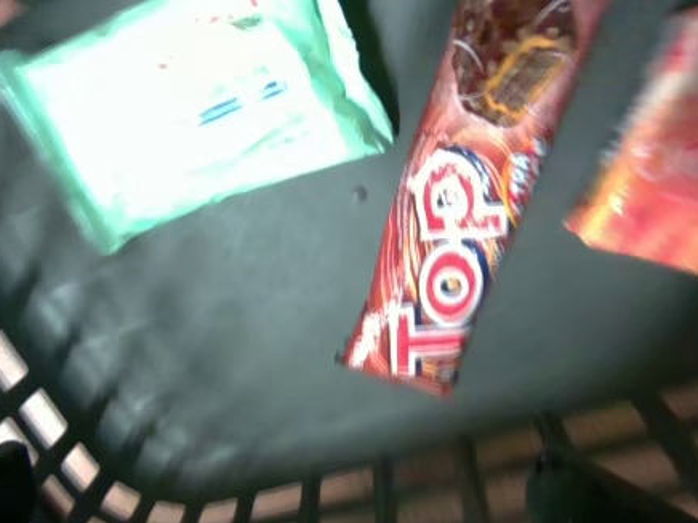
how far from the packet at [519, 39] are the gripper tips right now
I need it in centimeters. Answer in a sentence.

Right now, the packet at [519, 39] is 15.7 centimeters from the gripper tips.

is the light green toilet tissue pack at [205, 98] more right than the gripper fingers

no

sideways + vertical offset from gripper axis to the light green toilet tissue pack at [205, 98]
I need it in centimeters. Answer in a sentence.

Aligning the claw with the light green toilet tissue pack at [205, 98] in the gripper's frame takes 2.4 centimeters left and 5.2 centimeters up.

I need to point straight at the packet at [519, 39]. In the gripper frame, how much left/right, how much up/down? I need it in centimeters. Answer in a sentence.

To center the packet at [519, 39] on the tool axis, the gripper moves 7.9 centimeters right and 7.1 centimeters up.

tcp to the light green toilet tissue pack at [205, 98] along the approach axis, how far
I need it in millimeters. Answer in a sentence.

The axial distance from the jaws to the light green toilet tissue pack at [205, 98] is 123 millimeters.

